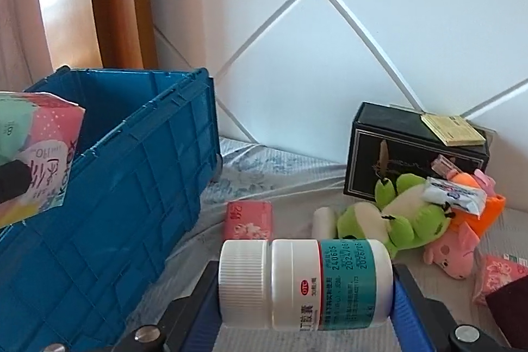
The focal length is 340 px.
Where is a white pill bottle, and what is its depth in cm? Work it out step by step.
Location: (281, 285)
Edges: (218, 285), (392, 285)
Size in pixels = 392 − 218 = 174 px
Real size ≈ 5.8 cm
Distance = focal length × real size / size in pixels = 340 × 5.8 / 174 = 11.3 cm
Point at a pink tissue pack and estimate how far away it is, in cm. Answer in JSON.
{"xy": [496, 272], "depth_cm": 51.0}
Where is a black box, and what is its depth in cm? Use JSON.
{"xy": [411, 145], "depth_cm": 62.0}
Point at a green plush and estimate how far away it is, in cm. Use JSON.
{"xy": [402, 221], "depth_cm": 50.3}
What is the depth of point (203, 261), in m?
0.590
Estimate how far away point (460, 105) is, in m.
0.664
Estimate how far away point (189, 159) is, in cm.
50.5
